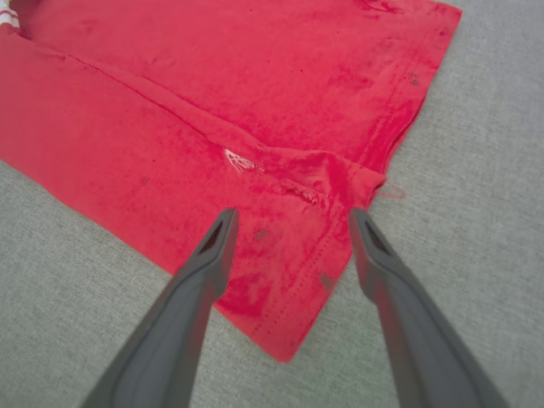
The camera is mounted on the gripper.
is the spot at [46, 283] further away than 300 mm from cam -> No
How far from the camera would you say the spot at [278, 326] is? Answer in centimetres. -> 12.8 cm, roughly.
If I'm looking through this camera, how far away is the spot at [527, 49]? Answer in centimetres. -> It's about 17.8 cm away.
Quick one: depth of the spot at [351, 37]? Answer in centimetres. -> Around 18.5 cm.
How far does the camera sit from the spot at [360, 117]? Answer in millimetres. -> Close to 161 mm.
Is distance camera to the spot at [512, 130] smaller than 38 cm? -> Yes
